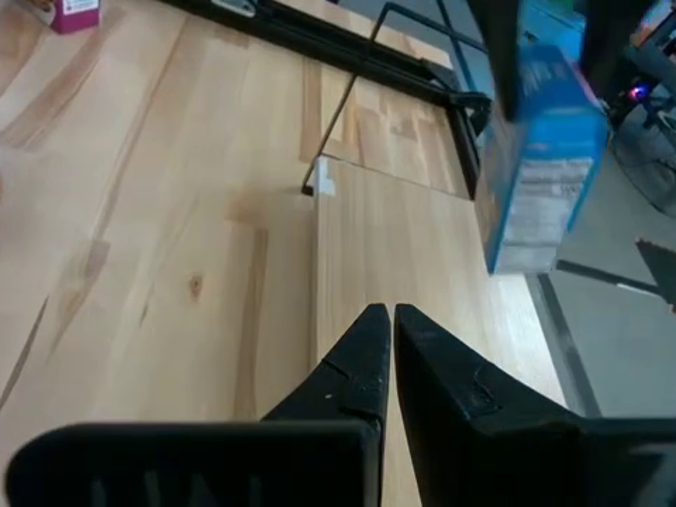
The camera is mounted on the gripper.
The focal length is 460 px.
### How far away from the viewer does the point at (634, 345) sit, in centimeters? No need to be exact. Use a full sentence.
The point at (634, 345) appears at a camera distance of 189 cm.

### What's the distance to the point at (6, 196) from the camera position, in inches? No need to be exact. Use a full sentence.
The z-distance from the camera to the point at (6, 196) is 12 in.

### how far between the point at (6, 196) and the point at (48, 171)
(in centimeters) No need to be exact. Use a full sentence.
The segment joining the point at (6, 196) and the point at (48, 171) has a length of 3 cm.

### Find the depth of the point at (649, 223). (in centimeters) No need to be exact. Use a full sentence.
Looking through the camera, the point at (649, 223) is about 266 cm away.

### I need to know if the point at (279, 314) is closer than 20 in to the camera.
Yes

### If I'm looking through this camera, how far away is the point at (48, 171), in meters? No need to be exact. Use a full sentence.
Measured from the camera, the point at (48, 171) is 0.34 m away.

